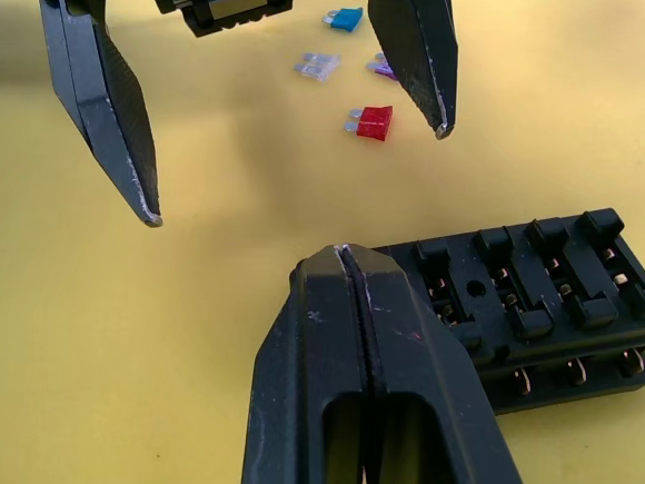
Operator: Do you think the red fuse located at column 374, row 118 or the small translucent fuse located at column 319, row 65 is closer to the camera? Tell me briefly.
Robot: Looks like the red fuse.
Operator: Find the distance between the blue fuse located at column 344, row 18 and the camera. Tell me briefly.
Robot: The blue fuse located at column 344, row 18 sits about 23.7 cm away.
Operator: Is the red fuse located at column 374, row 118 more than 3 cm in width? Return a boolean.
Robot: false
